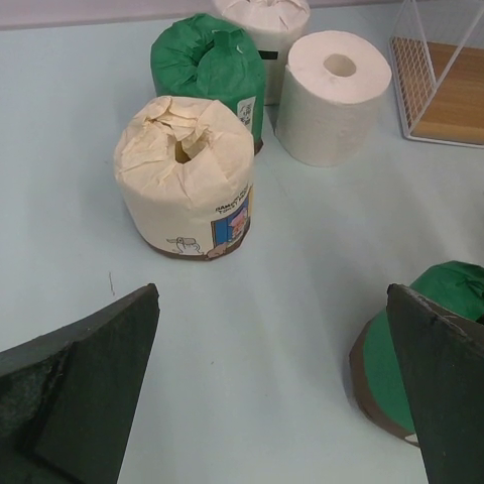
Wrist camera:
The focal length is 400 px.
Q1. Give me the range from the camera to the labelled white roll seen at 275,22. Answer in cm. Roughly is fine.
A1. 41

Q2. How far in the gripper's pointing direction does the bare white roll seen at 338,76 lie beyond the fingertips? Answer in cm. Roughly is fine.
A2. 33

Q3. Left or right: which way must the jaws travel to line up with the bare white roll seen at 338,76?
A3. right

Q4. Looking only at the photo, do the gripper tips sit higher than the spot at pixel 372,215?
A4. no

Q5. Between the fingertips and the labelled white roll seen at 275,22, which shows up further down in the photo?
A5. the fingertips

